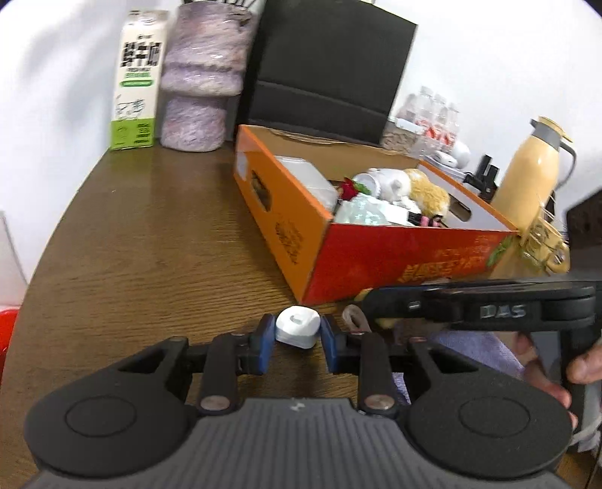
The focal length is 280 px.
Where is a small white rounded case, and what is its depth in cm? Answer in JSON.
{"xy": [298, 324], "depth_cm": 15.1}
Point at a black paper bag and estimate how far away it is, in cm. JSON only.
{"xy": [327, 71], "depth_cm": 38.5}
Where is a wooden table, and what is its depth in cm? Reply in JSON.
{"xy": [151, 241], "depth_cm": 21.2}
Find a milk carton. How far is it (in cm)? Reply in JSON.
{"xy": [138, 74], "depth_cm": 30.0}
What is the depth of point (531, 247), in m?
0.413
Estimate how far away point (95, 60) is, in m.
0.310
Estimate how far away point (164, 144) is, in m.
0.389
